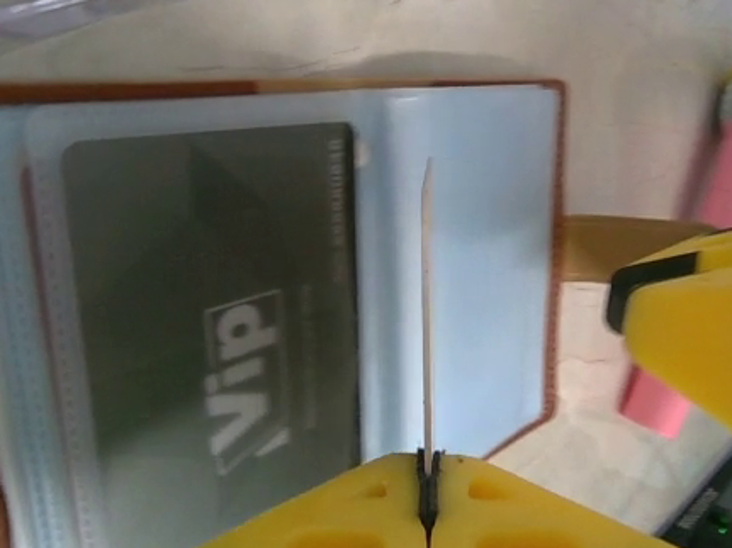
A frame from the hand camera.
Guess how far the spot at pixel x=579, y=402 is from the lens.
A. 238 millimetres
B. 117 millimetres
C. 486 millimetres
A.
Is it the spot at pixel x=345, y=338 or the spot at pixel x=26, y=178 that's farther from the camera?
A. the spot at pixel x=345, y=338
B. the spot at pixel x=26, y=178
A.
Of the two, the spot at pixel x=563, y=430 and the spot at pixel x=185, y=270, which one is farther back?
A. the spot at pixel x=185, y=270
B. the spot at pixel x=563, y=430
B.
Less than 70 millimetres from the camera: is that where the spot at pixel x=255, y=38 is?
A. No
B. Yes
A.
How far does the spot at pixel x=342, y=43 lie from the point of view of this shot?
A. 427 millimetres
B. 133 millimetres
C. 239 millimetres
B.
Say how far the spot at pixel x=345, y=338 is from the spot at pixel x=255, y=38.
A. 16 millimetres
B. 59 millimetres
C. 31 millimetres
B.
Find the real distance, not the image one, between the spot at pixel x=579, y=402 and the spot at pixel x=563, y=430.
13 millimetres
